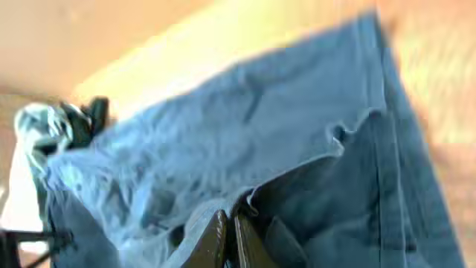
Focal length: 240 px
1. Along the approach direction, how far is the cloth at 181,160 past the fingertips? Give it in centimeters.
Roughly 16.5 cm.
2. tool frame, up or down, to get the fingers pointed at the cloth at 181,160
Go down.
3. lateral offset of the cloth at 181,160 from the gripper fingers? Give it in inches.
Estimate: 2.5 in left.
